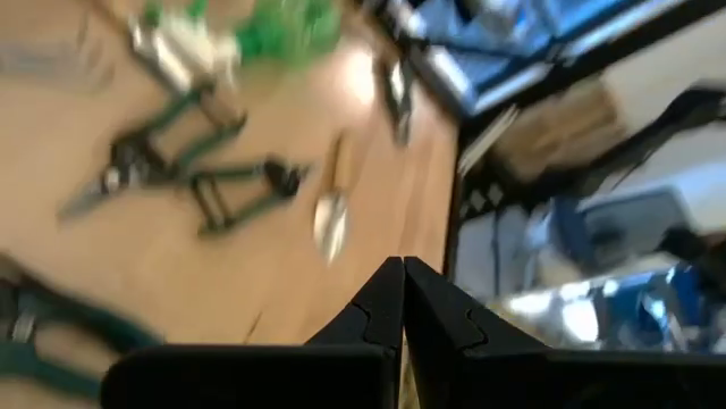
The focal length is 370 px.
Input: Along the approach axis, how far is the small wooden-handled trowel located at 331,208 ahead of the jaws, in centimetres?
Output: about 27.7cm
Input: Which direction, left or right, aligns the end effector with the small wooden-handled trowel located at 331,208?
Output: left
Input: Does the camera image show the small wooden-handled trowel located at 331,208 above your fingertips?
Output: yes
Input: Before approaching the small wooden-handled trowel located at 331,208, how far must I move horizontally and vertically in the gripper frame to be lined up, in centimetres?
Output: 4.8cm to the left; 8.1cm down
